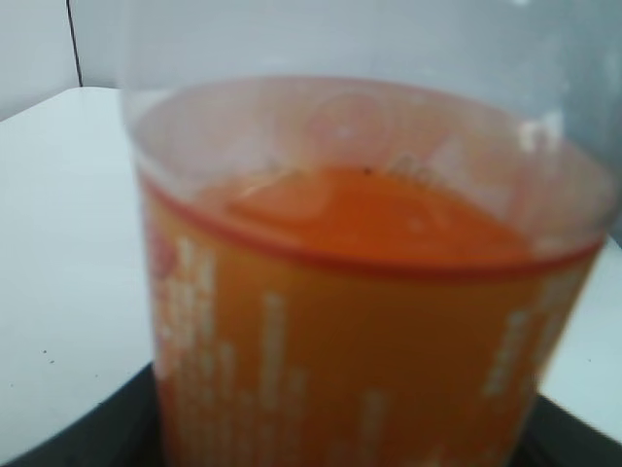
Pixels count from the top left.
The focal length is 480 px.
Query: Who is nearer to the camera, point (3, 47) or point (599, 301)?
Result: point (599, 301)
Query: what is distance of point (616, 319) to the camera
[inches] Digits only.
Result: 11.3
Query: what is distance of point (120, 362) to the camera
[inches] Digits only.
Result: 8.8
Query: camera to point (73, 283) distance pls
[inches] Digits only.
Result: 10.7
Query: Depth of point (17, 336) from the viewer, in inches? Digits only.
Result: 9.2
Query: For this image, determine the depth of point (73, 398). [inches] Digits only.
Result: 8.1
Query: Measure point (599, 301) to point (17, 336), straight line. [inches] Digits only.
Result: 13.0
